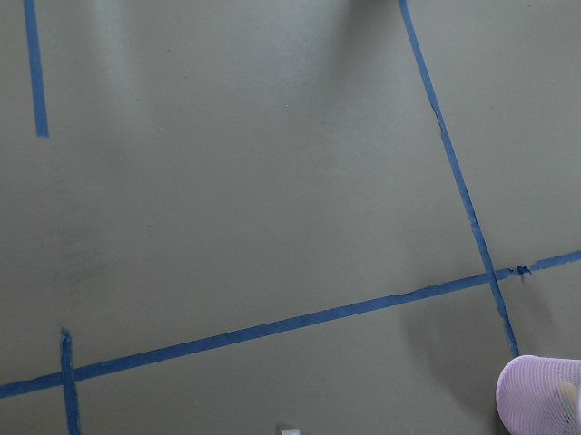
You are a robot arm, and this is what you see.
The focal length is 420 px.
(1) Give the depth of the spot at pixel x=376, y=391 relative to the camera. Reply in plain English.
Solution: The spot at pixel x=376, y=391 lies at roughly 38.2 cm from the camera.
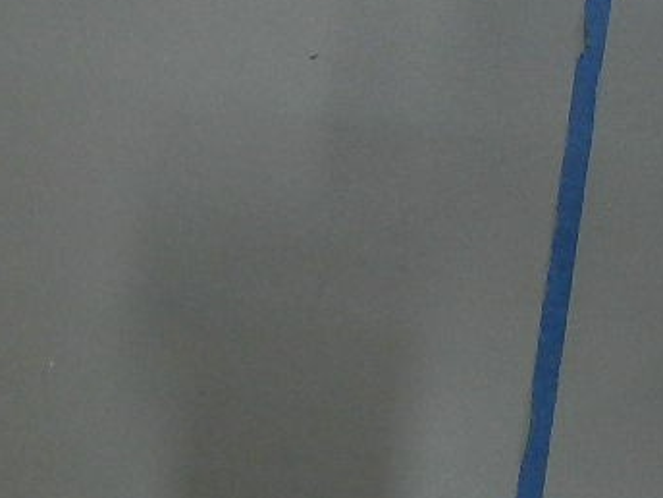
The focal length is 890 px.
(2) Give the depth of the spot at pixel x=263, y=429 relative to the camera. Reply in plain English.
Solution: The spot at pixel x=263, y=429 lies at roughly 36.6 cm from the camera.
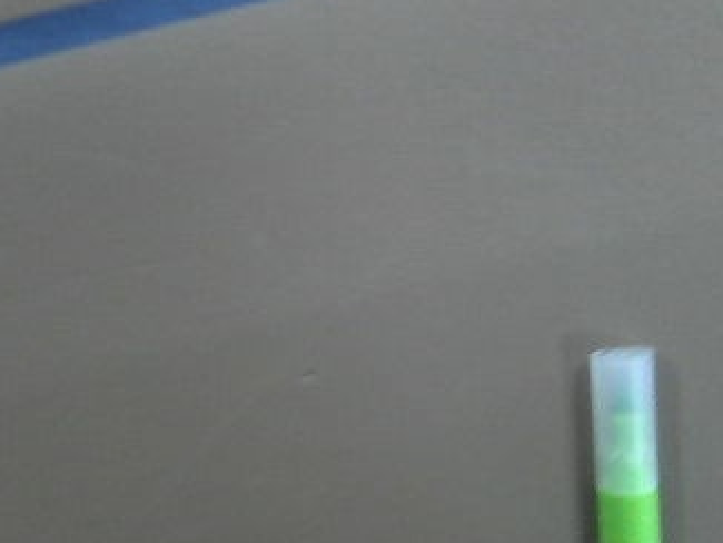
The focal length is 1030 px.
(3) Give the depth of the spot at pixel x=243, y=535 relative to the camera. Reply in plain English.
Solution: The spot at pixel x=243, y=535 lies at roughly 27.0 cm from the camera.
